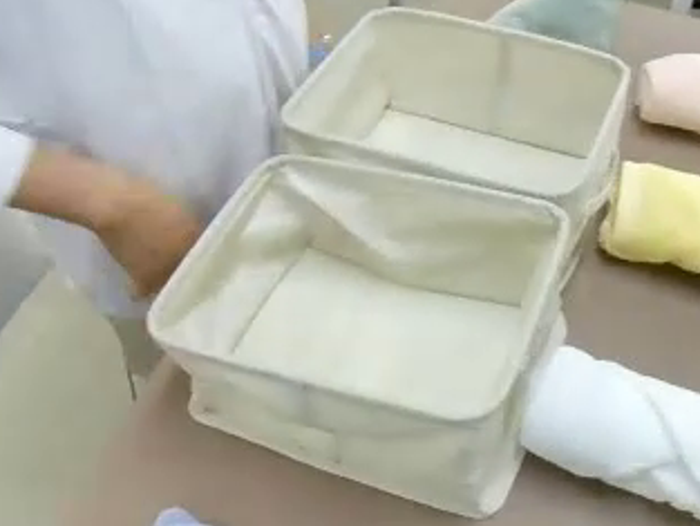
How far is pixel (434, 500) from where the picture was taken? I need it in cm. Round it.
60
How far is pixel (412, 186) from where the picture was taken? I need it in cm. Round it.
67
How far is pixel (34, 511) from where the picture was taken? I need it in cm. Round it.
160
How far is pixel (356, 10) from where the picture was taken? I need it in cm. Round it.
287
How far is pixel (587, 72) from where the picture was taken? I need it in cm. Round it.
77
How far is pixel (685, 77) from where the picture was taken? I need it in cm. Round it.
82
